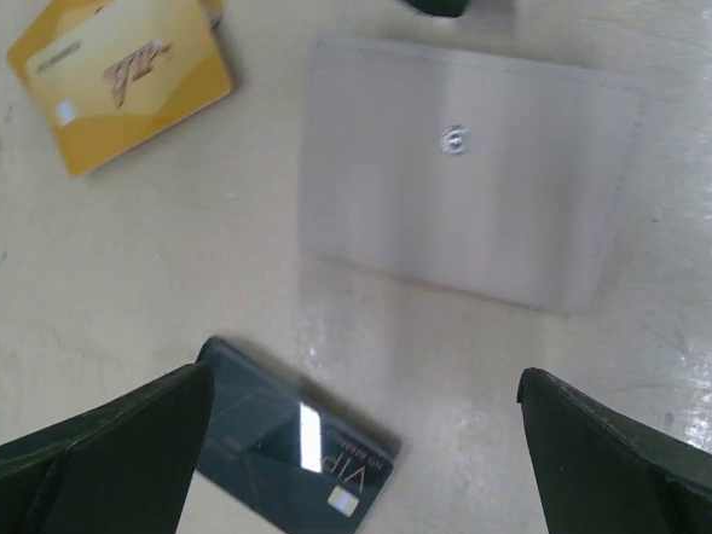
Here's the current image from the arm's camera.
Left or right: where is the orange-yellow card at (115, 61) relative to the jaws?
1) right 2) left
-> 2
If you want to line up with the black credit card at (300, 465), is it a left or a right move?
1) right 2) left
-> 2
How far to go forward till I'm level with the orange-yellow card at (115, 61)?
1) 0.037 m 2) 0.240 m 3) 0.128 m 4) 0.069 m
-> 3
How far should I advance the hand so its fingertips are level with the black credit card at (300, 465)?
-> 0.007 m
